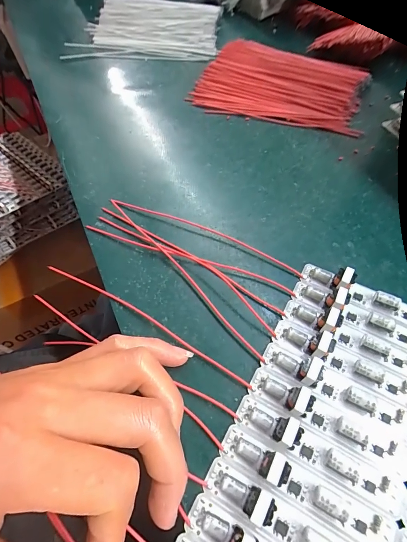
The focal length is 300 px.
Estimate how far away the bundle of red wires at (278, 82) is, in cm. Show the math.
Opposite edges: (198, 77), (359, 106)
Real size ≈ 16.4 cm
Size in the image = sqrt((359 - 198)^2 + (106 - 77)^2) = 164 px
Distance = focal length * real size / size in the image = 300 * 16.4 / 164 = 30.0 cm
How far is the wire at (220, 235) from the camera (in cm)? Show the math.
Opposite edges: (116, 200), (300, 273)
Real size ≈ 13.4 cm
Size in the image = sqrt((300 - 116)^2 + (273 - 200)^2) = 198 px
Distance = focal length * real size / size in the image = 300 * 13.4 / 198 = 20.3 cm
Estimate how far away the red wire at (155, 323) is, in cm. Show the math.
Opposite edges: (49, 266), (250, 386)
Real size ≈ 13.3 cm
Size in the image = sqrt((250 - 49)^2 + (386 - 266)^2) = 234 px
Distance = focal length * real size / size in the image = 300 * 13.3 / 234 = 17.1 cm
